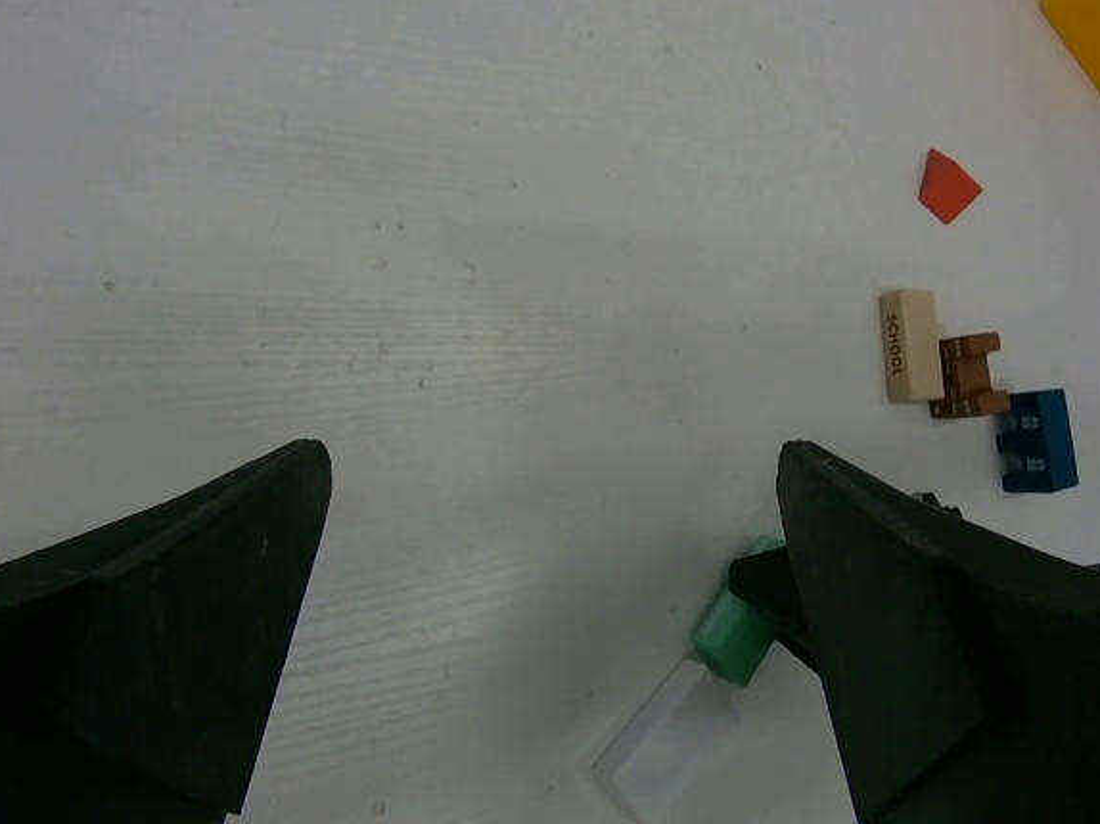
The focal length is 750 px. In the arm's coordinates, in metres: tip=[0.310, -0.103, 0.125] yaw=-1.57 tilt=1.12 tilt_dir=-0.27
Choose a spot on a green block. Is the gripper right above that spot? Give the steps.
Green block: pixel (734, 637)
Spot straight below the gripper: (376, 508)
Gap right in the picture ≈ 0.154 m
Gap up in the picture ≈ -0.052 m
Picture right, in the arm's axes = (cos(yaw), sin(yaw)) = (cos(-1.57), sin(-1.57)) = (0.001, -1.000)
Picture up, in the arm's axes = (-sin(yaw), cos(yaw)) = (1.000, 0.001)
Move = gap right · picture right + gap up · picture up = 0.154 · (0.001, -1.000) + (-0.052) · (1.000, 0.001) = (-0.052, -0.154) m
Goal = tip + move = (0.310, -0.103) + (-0.052, -0.154) = (0.258, -0.257) m
Distance to move = √((-0.052)² + (-0.154)²) = 0.163 m
Lined up (within 0.02 m)? 0.163 ≥ 0.02, so no
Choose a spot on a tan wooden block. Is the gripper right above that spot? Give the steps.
Tan wooden block: pixel (909, 311)
Spot straight below the gripper: (376, 508)
Gap right in the picture ≈ 0.273 m
Gap up in the picture ≈ 0.107 m
Picture right, in the arm's axes = (cos(yaw), sin(yaw)) = (cos(-1.57), sin(-1.57)) = (0.001, -1.000)
Picture up, in the arm's axes = (-sin(yaw), cos(yaw)) = (1.000, 0.001)
Move = gap right · picture right + gap up · picture up = 0.273 · (0.001, -1.000) + 0.107 · (1.000, 0.001) = (0.107, -0.273) m
Goal = tip + move = (0.310, -0.103) + (0.107, -0.273) = (0.417, -0.376) m
Distance to move = √(0.107² + (-0.273)²) = 0.293 m
Lined up (within 0.02 m)? 0.293 ≥ 0.02, so no
